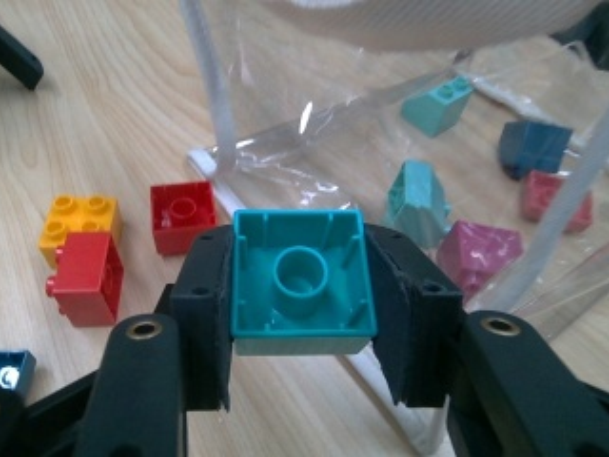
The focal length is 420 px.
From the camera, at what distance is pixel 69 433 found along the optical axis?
57mm

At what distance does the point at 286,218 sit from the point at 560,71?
0.396m

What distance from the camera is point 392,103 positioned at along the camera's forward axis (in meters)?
0.321

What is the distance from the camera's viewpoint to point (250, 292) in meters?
0.093

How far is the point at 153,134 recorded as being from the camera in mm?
266

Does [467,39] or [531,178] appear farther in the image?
[531,178]

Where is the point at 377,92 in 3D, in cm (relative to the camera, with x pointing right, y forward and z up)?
(5.6, 32.9, 10.6)

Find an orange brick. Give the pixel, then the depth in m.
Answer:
(84, 223), 0.187 m

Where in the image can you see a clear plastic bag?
(318,124)

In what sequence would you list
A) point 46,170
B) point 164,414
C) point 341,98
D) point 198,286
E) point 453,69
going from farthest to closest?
point 453,69, point 341,98, point 46,170, point 198,286, point 164,414

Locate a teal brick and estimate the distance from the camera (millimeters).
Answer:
(299, 277), 97 millimeters

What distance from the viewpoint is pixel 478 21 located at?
0.103 m

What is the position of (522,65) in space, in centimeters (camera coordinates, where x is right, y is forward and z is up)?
(19.1, 38.4, 14.4)

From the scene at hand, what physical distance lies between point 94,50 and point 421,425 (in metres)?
0.347

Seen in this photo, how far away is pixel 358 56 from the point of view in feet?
1.187

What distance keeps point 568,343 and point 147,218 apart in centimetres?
22.3

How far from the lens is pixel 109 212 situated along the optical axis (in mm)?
198

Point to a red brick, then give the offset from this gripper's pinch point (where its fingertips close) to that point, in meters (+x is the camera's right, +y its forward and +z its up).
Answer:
(177, 218), offset (-0.060, 0.085, 0.012)

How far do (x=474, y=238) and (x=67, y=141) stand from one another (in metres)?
0.245

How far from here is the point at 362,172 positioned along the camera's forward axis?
0.882 feet

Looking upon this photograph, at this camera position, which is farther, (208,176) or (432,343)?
(208,176)
